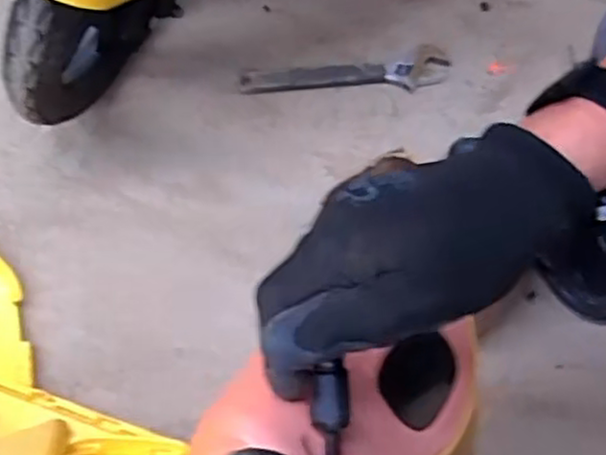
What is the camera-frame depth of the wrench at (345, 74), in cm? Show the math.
Edge pixels: (243, 93), (450, 65)
Actual span across the line of sight ≈ 29.8 cm
Span in pixels = sqrt((450 - 243)^2 + (93 - 65)^2) = 209 px
Focal length ≈ 710 px
Distance = focal length * actual span / span in pixels = 710 * 29.8 / 209 = 101.2 cm
